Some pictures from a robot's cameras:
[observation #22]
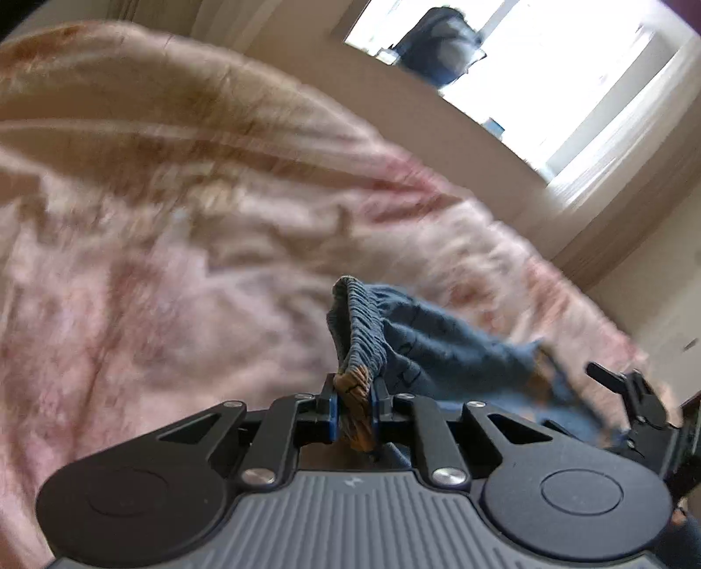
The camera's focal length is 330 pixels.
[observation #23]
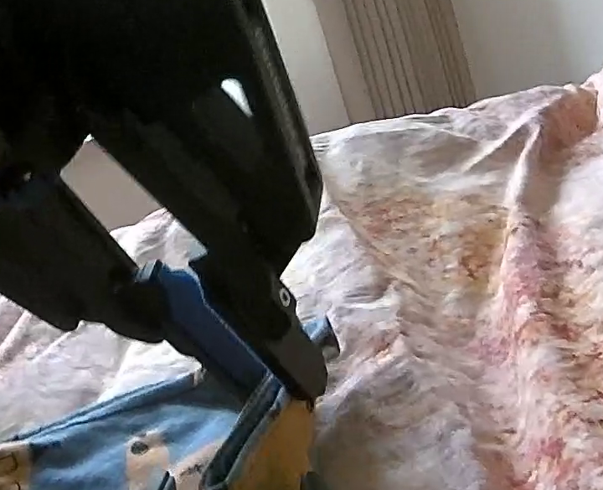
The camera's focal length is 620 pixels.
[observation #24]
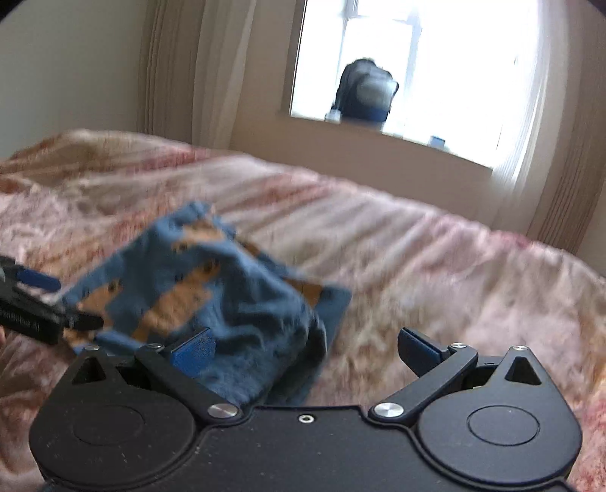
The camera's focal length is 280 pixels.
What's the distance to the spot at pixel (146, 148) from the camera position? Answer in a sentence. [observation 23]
The spot at pixel (146, 148) has a depth from the camera of 112 mm.
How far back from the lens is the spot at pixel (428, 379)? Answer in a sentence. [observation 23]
The spot at pixel (428, 379) is at a depth of 220 mm.
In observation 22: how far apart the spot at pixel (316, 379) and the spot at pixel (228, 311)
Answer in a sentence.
The estimated distance from the spot at pixel (228, 311) to the spot at pixel (316, 379) is 69 mm.
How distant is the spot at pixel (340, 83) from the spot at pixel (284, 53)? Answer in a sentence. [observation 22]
Taking depth into account, the spot at pixel (284, 53) and the spot at pixel (340, 83) are 325 mm apart.
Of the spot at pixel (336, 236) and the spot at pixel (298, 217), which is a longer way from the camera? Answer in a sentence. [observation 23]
Between the spot at pixel (336, 236) and the spot at pixel (298, 217), the one lying at greater depth is the spot at pixel (336, 236).
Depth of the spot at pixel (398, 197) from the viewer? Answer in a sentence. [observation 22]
The spot at pixel (398, 197) appears at a camera distance of 337 mm.
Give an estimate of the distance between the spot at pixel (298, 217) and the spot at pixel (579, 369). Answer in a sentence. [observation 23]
Measured in 3D, the distance from the spot at pixel (298, 217) to the spot at pixel (579, 369) is 139 mm.
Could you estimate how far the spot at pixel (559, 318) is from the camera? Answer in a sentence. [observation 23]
The depth at the spot at pixel (559, 318) is 236 mm.
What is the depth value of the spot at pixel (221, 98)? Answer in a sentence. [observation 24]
The spot at pixel (221, 98) lies at roughly 1556 mm from the camera.
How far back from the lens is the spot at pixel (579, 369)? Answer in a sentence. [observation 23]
As far as I can tell, the spot at pixel (579, 369) is 206 mm from the camera.
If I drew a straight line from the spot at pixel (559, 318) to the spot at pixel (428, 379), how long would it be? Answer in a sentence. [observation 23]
The actual distance between the spot at pixel (559, 318) and the spot at pixel (428, 379) is close to 64 mm.
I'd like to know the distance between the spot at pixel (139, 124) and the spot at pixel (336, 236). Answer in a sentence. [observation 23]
The distance separating the spot at pixel (139, 124) and the spot at pixel (336, 236) is roughly 231 mm.
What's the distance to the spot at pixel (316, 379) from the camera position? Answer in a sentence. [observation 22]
In camera coordinates, the spot at pixel (316, 379) has a depth of 198 mm.
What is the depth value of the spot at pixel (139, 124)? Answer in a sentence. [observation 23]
The camera is separated from the spot at pixel (139, 124) by 110 mm.
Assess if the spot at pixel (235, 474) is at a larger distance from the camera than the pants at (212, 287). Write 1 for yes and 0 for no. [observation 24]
0
